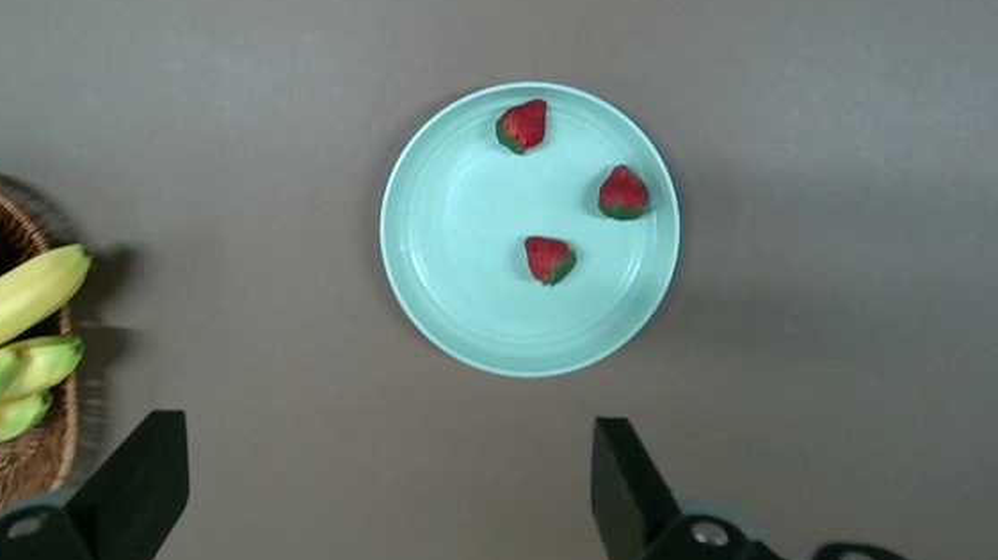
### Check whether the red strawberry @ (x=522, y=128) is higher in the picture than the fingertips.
yes

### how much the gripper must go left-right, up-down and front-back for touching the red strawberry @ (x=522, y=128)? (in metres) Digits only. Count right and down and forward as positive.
[0.067, -0.079, 0.294]

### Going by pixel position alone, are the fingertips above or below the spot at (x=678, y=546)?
above

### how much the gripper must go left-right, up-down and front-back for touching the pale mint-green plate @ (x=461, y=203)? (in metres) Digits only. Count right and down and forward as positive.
[0.029, -0.028, 0.323]

